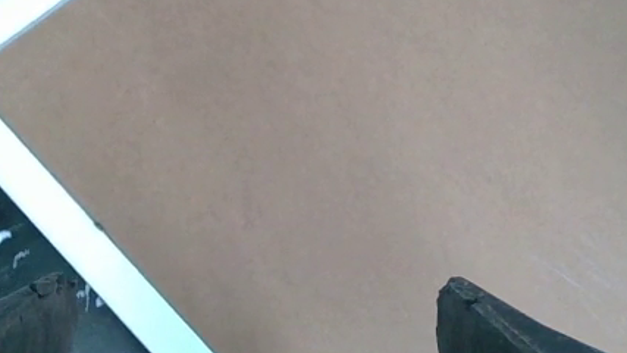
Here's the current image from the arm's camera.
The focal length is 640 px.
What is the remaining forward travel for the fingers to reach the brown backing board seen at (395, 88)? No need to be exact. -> Around 0.15 metres to go.
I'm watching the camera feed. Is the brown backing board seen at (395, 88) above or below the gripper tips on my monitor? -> The brown backing board seen at (395, 88) appears above the gripper tips in the 2D image.
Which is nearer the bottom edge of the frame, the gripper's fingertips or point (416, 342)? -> Point (416, 342) is nearer the bottom of the frame than the gripper's fingertips.
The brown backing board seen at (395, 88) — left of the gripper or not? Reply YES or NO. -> NO.
